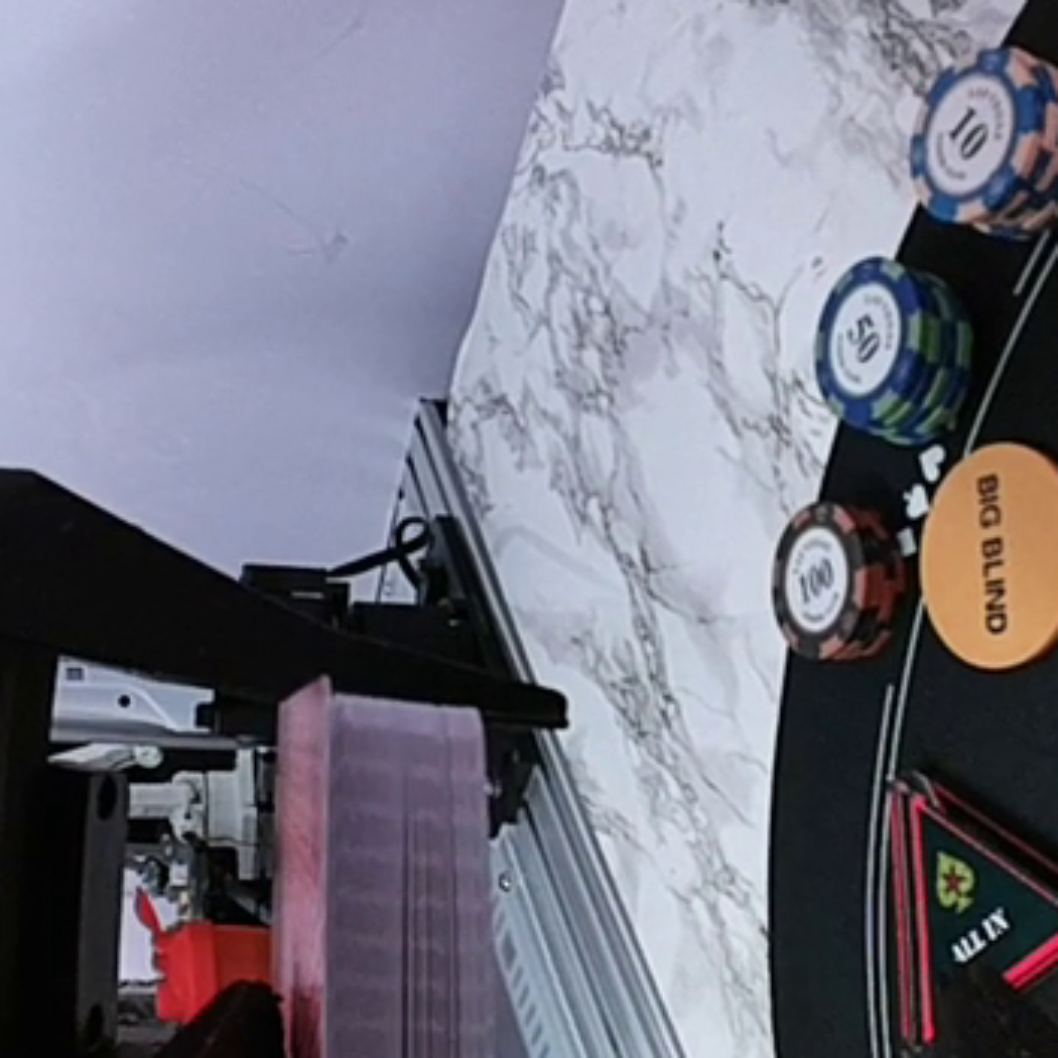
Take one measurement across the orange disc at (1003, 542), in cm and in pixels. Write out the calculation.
True span ~ 4.8 cm
Opposite edges: (1003, 445), (1003, 666)
Span in the image = 666 - 445 = 221 px
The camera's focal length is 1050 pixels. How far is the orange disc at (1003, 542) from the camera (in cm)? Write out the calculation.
Distance = focal length * true span / span in the image = 1050 * 4.8 / 221 = 22.8 cm
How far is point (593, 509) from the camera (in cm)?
42.8
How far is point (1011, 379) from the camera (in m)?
0.220
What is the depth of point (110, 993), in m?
0.153
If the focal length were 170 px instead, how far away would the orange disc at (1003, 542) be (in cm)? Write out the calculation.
Distance = focal length * true span / span in the image = 170 * 4.8 / 221 = 3.7 cm
